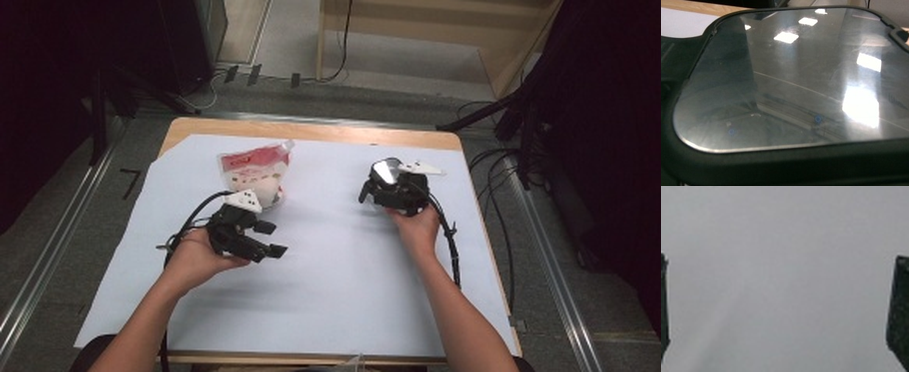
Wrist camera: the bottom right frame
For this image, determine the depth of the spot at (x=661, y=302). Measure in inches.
3.8 in
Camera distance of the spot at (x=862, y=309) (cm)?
20.8 cm
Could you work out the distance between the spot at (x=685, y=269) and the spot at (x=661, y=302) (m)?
0.092 m
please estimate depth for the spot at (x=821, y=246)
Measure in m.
0.216 m
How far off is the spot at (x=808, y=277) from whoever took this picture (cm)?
20.6 cm
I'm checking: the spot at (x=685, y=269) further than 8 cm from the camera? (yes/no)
yes
